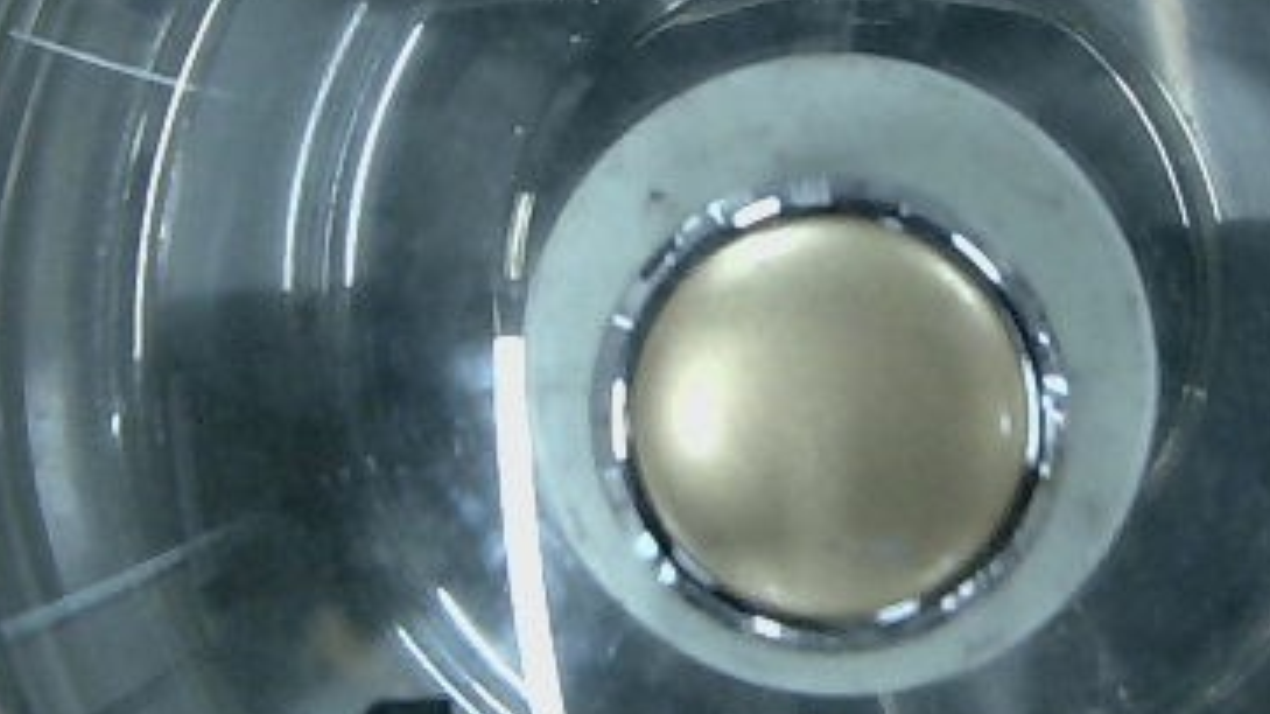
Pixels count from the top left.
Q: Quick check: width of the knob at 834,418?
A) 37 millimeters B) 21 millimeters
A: A) 37 millimeters
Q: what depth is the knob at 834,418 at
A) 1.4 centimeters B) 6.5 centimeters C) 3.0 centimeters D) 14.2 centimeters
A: D) 14.2 centimeters
